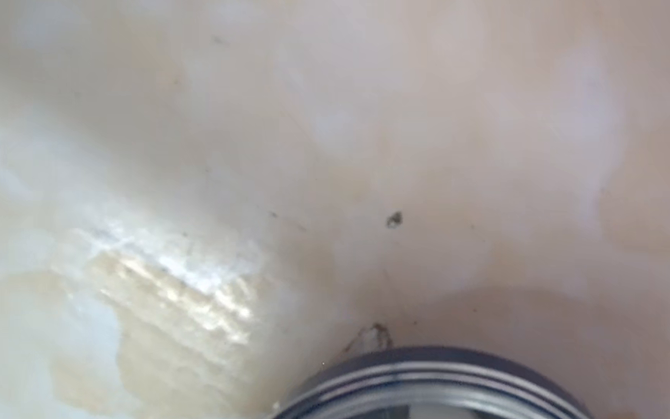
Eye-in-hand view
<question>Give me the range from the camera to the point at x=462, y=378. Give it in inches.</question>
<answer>Estimated at 3.2 in.</answer>
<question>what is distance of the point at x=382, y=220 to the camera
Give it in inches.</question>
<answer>3.5 in, roughly.</answer>
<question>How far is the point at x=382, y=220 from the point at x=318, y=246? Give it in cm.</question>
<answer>Close to 1.2 cm.</answer>
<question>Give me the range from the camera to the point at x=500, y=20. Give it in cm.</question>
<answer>The depth is 8.1 cm.</answer>
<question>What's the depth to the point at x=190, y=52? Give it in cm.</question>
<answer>9.3 cm, roughly.</answer>
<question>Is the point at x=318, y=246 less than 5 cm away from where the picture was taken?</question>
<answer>no</answer>
